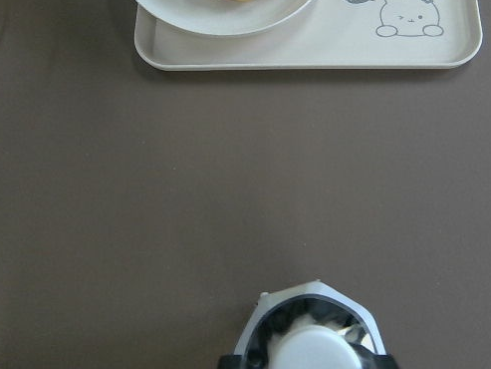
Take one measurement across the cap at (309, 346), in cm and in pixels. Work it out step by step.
Actual size ≈ 3.2 cm
Edges: (275, 346), (352, 346)
Apparent size = 352 - 275 = 77 px
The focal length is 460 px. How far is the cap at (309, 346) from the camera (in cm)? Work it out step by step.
Distance from the camera = focal length × actual size / apparent size = 460 × 3.2 / 77 = 19.1 cm
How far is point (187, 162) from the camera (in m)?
0.387
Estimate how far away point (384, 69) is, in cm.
40.7
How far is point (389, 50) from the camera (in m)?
0.412
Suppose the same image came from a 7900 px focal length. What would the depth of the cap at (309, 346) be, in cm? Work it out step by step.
Distance from the camera = focal length × actual size / apparent size = 7900 × 3.2 / 77 = 328.3 cm
